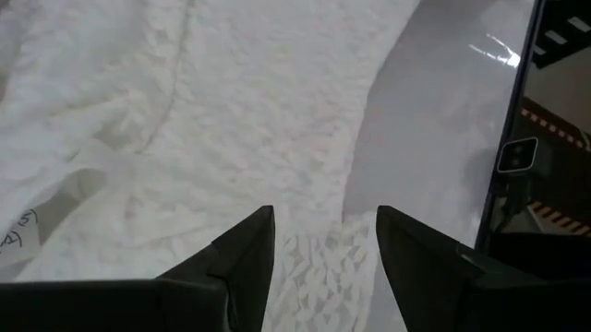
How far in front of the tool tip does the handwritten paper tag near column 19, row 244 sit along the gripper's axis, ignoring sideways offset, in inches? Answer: 4.3 inches
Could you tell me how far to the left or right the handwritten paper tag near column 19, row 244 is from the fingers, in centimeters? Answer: left: 23.9 centimeters
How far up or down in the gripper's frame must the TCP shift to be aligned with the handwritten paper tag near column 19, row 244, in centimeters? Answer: down: 8.6 centimeters
